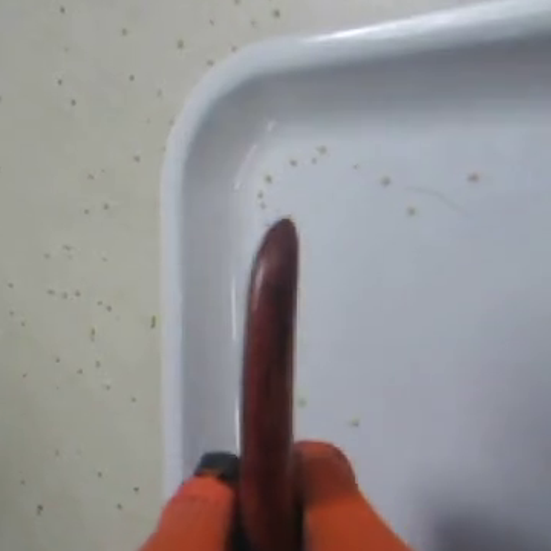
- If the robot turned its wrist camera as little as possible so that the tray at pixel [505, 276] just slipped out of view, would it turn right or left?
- Left
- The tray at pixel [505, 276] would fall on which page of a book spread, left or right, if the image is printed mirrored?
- Left
